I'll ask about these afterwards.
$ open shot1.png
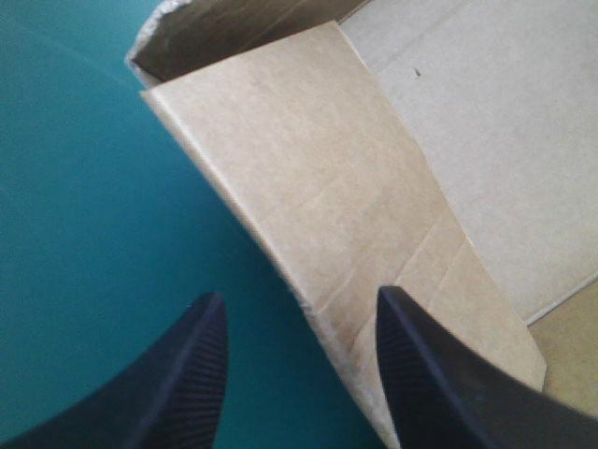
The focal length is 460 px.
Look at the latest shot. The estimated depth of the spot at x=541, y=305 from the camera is 24 centimetres.
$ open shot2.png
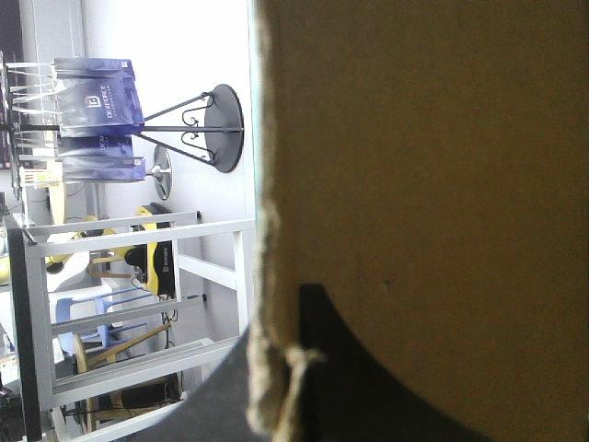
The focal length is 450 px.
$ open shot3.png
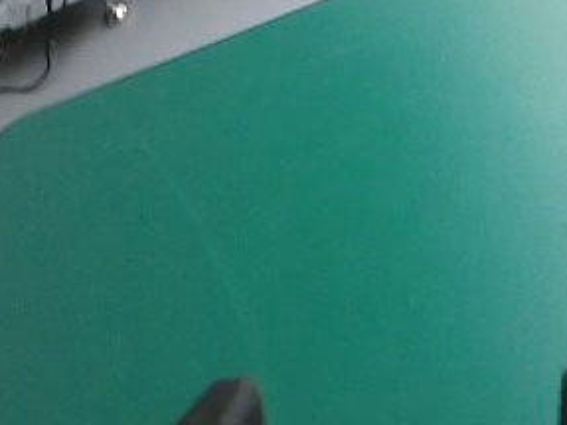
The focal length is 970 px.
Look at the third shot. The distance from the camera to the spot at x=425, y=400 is 40 centimetres.
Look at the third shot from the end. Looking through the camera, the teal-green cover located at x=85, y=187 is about 24 centimetres away.
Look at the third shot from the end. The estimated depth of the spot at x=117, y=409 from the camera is 7 centimetres.
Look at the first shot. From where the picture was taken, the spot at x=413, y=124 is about 23 centimetres away.
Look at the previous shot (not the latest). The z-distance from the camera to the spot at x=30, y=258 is 195 centimetres.
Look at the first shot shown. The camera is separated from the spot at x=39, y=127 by 24 centimetres.
